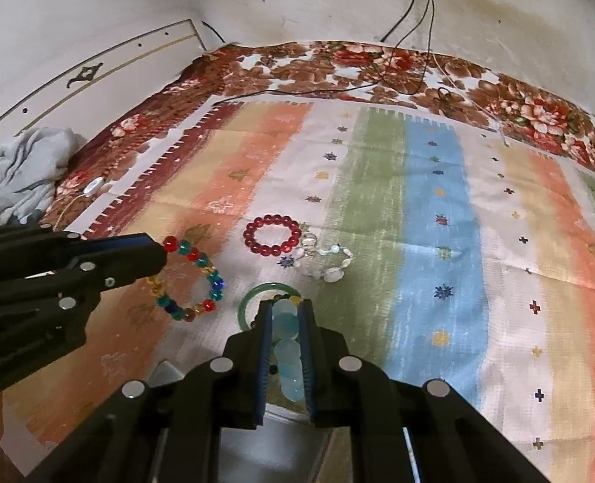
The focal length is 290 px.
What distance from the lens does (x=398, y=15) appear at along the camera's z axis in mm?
717

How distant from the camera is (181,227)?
1.283ft

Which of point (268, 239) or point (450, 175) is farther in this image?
point (450, 175)

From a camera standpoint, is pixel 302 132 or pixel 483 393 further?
pixel 302 132

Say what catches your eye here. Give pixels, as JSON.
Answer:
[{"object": "green bangle", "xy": [261, 296]}, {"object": "many-coloured bead bracelet", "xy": [187, 278]}]

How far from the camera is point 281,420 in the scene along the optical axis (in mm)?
213

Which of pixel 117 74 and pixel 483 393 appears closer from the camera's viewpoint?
pixel 483 393

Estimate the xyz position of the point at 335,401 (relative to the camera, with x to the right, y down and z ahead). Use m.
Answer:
(0.011, 0.044, 0.070)

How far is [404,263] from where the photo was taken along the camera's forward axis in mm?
330

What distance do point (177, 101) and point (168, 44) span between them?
412mm

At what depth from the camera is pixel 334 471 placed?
0.184 metres

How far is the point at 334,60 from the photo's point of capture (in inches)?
32.50

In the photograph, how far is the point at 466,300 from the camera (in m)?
0.285

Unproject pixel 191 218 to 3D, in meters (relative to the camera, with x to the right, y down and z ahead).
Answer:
(-0.158, -0.035, 0.405)

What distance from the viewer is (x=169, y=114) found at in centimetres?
67.9

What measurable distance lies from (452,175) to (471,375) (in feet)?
1.121

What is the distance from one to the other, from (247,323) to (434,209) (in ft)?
0.994

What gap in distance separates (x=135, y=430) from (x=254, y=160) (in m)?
0.484
